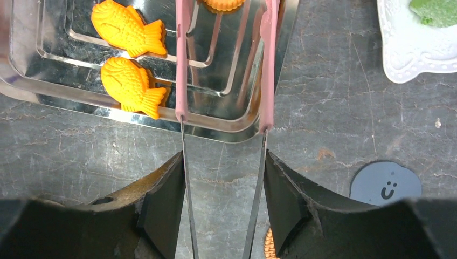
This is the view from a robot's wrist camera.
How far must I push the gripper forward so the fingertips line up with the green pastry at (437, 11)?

12.0 centimeters

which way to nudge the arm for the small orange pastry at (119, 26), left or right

Left

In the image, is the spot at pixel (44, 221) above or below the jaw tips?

Below

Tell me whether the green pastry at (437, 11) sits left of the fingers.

No

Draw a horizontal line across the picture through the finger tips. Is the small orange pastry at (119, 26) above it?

Yes

